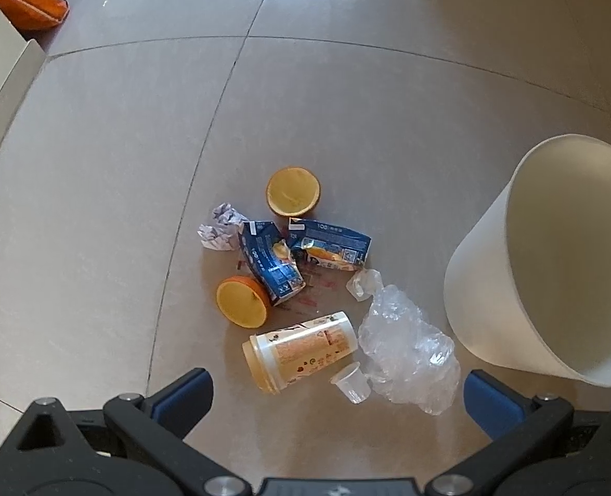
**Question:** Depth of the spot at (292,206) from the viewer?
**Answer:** 20.6in

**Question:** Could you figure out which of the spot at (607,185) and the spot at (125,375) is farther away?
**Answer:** the spot at (125,375)

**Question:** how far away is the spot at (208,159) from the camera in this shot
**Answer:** 22.2in

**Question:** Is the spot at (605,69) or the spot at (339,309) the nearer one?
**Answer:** the spot at (339,309)

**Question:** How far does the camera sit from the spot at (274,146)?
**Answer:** 22.3in

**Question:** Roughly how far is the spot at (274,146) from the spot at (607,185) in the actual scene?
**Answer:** 17.6in

